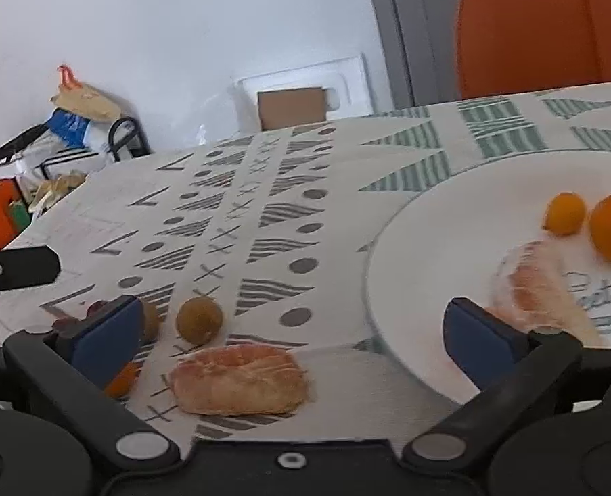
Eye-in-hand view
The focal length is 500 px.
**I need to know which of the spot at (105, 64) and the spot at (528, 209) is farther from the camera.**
the spot at (105, 64)

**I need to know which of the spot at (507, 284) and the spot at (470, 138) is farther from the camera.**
the spot at (470, 138)

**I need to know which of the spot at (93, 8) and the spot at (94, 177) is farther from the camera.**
the spot at (93, 8)

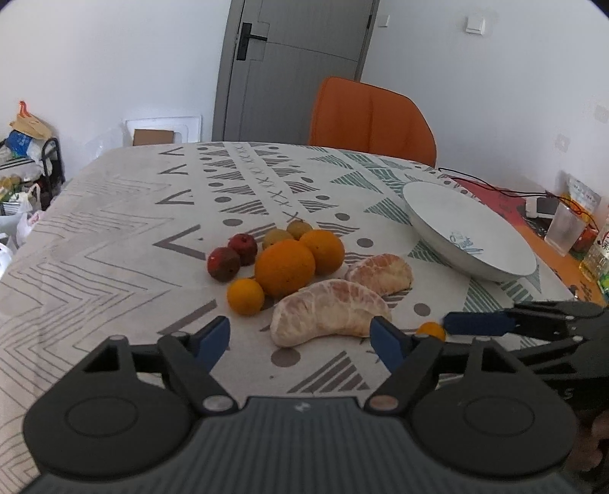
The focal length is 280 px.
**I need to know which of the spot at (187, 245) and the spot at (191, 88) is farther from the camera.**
the spot at (191, 88)

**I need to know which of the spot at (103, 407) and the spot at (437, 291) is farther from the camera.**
the spot at (437, 291)

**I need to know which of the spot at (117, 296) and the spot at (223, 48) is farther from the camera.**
the spot at (223, 48)

